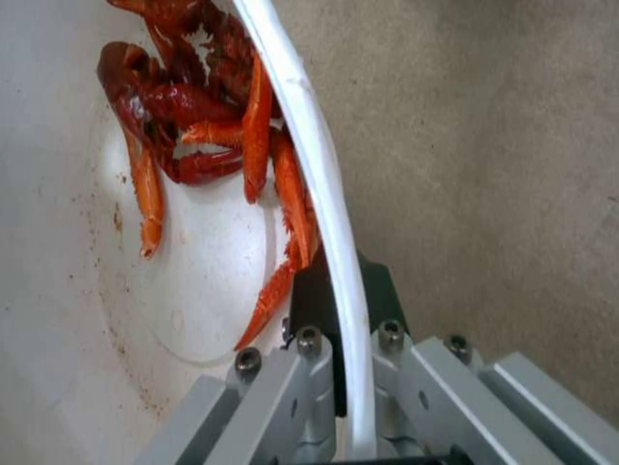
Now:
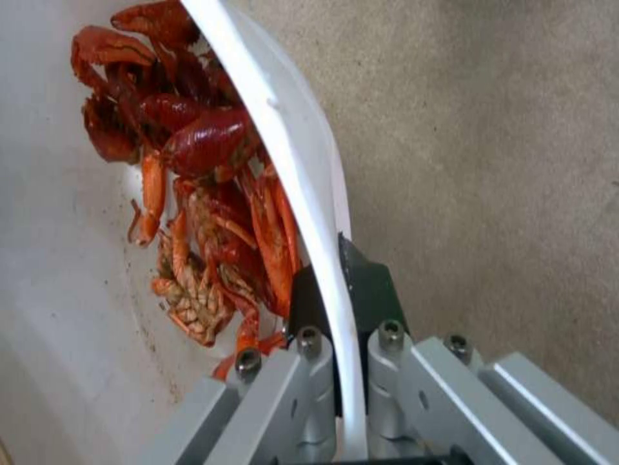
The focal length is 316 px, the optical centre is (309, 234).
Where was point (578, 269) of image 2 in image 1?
[577, 284]
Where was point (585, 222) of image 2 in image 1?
[582, 237]
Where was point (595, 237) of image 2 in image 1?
[593, 252]
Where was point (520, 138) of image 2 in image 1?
[517, 156]
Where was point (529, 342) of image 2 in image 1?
[531, 358]
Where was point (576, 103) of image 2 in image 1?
[570, 122]
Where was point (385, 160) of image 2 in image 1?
[382, 178]
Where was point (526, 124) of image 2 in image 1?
[523, 142]
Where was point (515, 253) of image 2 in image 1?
[515, 269]
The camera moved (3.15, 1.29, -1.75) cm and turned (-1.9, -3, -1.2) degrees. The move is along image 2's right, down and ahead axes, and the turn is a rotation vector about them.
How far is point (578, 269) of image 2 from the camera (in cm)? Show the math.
Match in image 1: (577, 284)
Lens distortion: small, but non-square pixels can throw off triangulation
Estimated depth ≈ 56.0 cm
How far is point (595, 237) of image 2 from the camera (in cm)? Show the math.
Match in image 1: (593, 252)
Lens distortion: small
With the camera's turn undone = (593, 252) rotated by (1.9, 3, 1.2) degrees = (624, 249)
Shift in x = 624 − 595 = 29 px
Pixels from centre = 624 − 309 = 315 px
Depth = (focal length × move right − pixels from centre × move ahead) ÷ shift = (316 × 3.15 − 315 × (-1.75)) ÷ 29 = (995.4 − (-551.25)) ÷ 29 = 1546.65 ÷ 29 = 53.3 cm
